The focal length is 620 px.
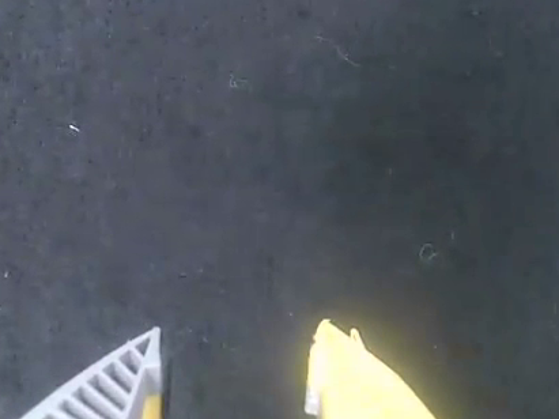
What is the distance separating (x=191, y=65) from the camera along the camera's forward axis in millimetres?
230

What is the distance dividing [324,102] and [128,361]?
144mm

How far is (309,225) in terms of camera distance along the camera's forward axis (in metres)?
0.239

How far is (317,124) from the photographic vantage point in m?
0.238

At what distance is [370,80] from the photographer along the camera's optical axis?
0.240m

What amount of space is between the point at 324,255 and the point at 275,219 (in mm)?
24

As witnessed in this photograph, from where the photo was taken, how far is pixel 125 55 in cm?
22.6

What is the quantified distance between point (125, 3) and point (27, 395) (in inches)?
5.89

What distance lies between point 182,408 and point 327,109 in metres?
0.127

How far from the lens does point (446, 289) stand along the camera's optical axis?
24.7cm

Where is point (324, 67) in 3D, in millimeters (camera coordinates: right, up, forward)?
(17, 53, 237)

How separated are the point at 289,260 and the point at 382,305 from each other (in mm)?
41

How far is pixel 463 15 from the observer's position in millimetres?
244

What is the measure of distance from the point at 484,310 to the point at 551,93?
0.088m

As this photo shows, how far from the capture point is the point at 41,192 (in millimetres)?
224

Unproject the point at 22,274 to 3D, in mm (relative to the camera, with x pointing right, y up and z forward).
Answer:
(-95, -24, 223)

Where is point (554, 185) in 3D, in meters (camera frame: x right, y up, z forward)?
(0.107, 0.009, 0.252)

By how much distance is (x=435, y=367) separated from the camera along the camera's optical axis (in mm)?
248
